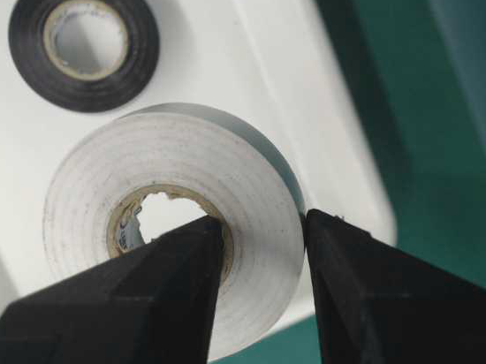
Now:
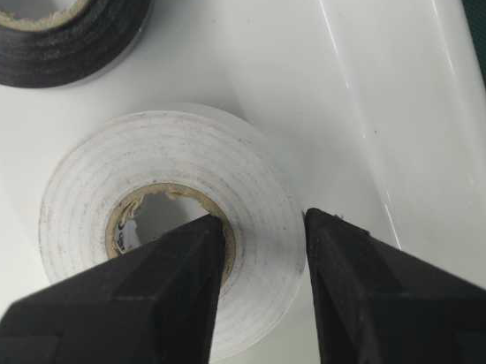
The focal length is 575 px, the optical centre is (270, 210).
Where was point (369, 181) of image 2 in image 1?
[297, 172]
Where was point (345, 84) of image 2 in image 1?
[279, 110]
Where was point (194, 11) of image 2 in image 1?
[183, 66]
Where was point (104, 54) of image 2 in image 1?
[130, 93]
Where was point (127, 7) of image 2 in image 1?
[144, 66]
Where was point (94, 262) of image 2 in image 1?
moved
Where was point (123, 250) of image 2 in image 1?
moved
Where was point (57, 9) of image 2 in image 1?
[100, 67]
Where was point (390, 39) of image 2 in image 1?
[302, 82]
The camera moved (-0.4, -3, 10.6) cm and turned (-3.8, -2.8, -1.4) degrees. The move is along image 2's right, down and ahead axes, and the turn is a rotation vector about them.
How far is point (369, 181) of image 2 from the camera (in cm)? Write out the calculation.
Same point in image 1: (297, 172)
Lens distortion: small
Without the rotation = (297, 172) rotated by (3.8, 2.8, 1.4) degrees = (327, 134)
Disparity in y = 134 - 181 = -47 px
Pixels from centre = 134 - 210 = -76 px
Depth = (focal length · move down - pixels from centre · move ahead) / disparity = (575 · (-3) - (-76) · 10.6) / (-47) = (-1725 - (-805.6)) / (-47) = -919.4 / (-47) = 19.6 cm
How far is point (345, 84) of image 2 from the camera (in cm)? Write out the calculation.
Same point in image 1: (279, 110)
Lens distortion: small
Without the rotation = (279, 110) rotated by (3.8, 2.8, 1.4) degrees = (310, 71)
Disparity in x = 310 - 345 = -35 px
Pixels from centre = 310 - 270 = 40 px
Depth = (focal length · move right - pixels from centre · move ahead) / disparity = (575 · (-0.4) - 40 · 10.6) / (-35) = (-230 - 424) / (-35) = -654 / (-35) = 18.7 cm
